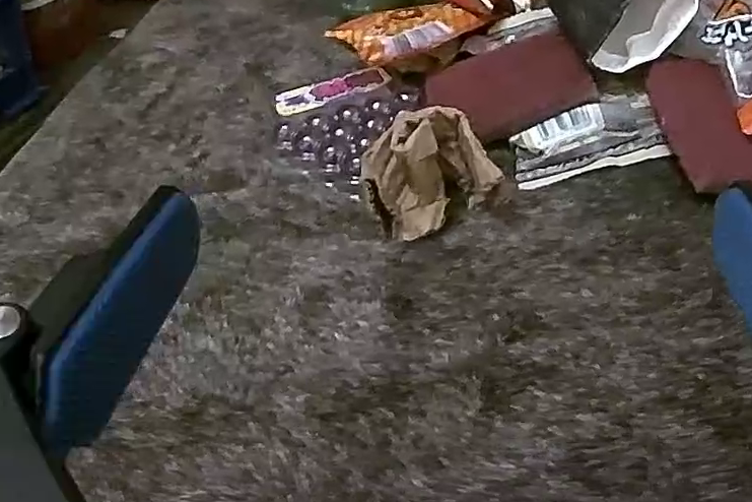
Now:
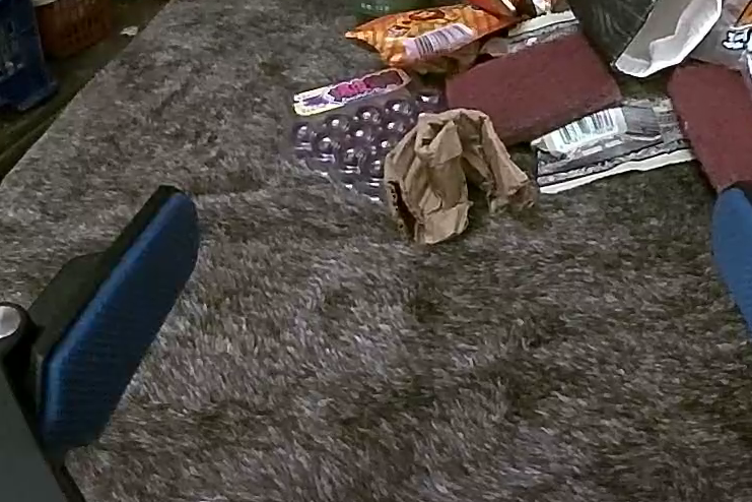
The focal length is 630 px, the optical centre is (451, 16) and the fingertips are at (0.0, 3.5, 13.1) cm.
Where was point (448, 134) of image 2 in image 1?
[423, 132]
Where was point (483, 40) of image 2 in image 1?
[462, 38]
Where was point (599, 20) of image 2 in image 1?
[575, 17]
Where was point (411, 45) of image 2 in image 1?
[389, 43]
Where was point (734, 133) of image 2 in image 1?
[711, 128]
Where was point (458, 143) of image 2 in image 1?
[433, 141]
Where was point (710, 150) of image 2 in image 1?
[688, 145]
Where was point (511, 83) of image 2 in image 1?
[490, 81]
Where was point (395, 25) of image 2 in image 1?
[374, 25]
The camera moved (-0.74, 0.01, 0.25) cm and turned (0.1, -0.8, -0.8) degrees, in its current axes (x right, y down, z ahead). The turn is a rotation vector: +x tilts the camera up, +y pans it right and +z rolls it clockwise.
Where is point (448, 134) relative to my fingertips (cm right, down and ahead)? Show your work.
Same point in image 1: (423, 132)
Lens distortion: small
Corrected for the turn = (423, 132) rotated by (-0.1, 0.8, 0.8) degrees = (430, 133)
Parallax in x = 430 - 448 = -18 px
Pixels from centre = 430 - 451 = -21 px
Depth = (focal length × move right - pixels from centre × move ahead) / parallax = (630 × (-0.74) - (-21) × 0.25) / (-18) = (-466.2 - (-5.25)) / (-18) = -460.95 / (-18) = 25.6 cm
Right of the camera = (x - centre x) × depth / focal length = (448 - 451) × 25.6 / 630 = -0.1 cm
Down from the camera = (y - centre y) × depth / focal length = (134 - 16) × 25.6 / 630 = 4.8 cm
From the fingertips = (right, down, depth) - fingertips = (-0.1, 4.8, 25.6) - (0.0, 3.5, 13.1) = (-0.1, 1.3, 12.5) cm
If I closed now, would that point be between the fingertips? no
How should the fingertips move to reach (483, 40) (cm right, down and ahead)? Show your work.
Same point in image 1: (462, 38)
Lens distortion: small
Corrected for the turn = (462, 38) rotated by (-0.1, 0.8, 0.8) degrees = (470, 39)
Parallax in x = 470 - 483 = -13 px
Pixels from centre = 470 - 451 = 19 px
Depth = (focal length × move right - pixels from centre × move ahead) / parallax = (630 × (-0.74) - 19 × 0.25) / (-13) = (-466.2 - 4.75) / (-13) = -470.95 / (-13) = 36.2 cm
Right of the camera = (x - centre x) × depth / focal length = (483 - 451) × 36.2 / 630 = 1.8 cm
Down from the camera = (y - centre y) × depth / focal length = (40 - 16) × 36.2 / 630 = 1.4 cm
From the fingertips = (right, down, depth) - fingertips = (1.8, 1.4, 36.2) - (0.0, 3.5, 13.1) = (1.8, -2.1, 23.1) cm
If I closed now, would that point be between the fingertips? no
